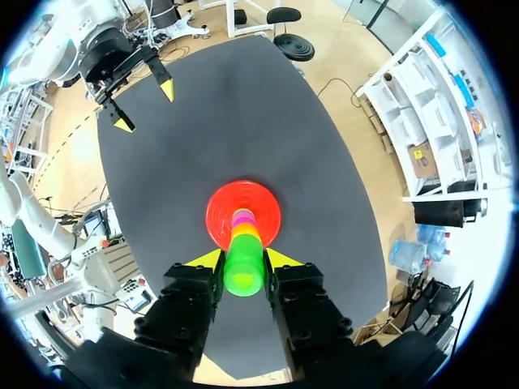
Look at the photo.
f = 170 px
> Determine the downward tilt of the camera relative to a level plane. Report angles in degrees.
84 deg
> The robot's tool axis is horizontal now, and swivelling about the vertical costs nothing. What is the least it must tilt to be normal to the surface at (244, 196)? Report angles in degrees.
88 deg
